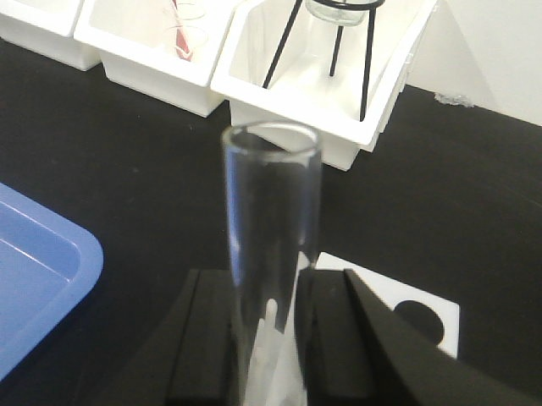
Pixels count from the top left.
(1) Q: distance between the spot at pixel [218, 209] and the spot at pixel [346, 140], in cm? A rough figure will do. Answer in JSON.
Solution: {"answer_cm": 13}
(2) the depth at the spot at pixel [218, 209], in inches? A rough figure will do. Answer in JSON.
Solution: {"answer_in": 14}
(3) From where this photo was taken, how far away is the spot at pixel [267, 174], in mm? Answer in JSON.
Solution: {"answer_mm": 84}
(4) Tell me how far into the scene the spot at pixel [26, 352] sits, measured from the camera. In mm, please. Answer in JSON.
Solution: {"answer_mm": 225}
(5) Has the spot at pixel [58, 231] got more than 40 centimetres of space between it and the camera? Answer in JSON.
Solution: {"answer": false}
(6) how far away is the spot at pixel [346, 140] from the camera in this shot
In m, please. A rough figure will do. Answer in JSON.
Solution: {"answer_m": 0.38}
